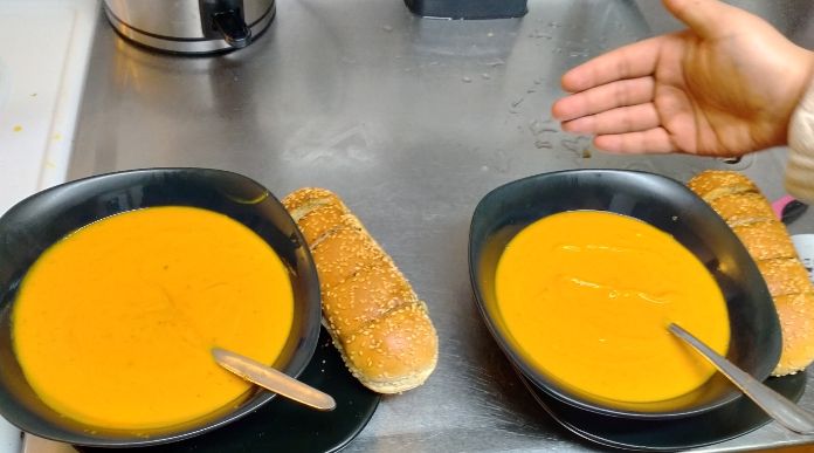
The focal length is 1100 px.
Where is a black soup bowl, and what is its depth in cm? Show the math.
Location: (668, 219)
Opposite edges: (481, 203), (780, 343)
Apparent size = sqrt((780 - 481)**2 + (343 - 203)**2) = 330 px
Actual size ~ 23.8 cm
Depth = focal length * actual size / apparent size = 1100 * 23.8 / 330 = 79.3 cm
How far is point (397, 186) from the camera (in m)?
0.930
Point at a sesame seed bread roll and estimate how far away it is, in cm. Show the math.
Location: (365, 297)
Opposite edges: (307, 190), (414, 386)
Apparent size = sqrt((414 - 307)**2 + (386 - 190)**2) = 223 px
Actual size ~ 15.2 cm
Depth = focal length * actual size / apparent size = 1100 * 15.2 / 223 = 75.0 cm
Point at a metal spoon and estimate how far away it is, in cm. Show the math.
Location: (273, 379)
Opposite edges: (212, 352), (335, 406)
Apparent size = sqrt((335 - 212)**2 + (406 - 352)**2) = 134 px
Actual size ~ 8.3 cm
Depth = focal length * actual size / apparent size = 1100 * 8.3 / 134 = 68.1 cm
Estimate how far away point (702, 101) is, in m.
0.918
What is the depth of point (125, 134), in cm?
93.9
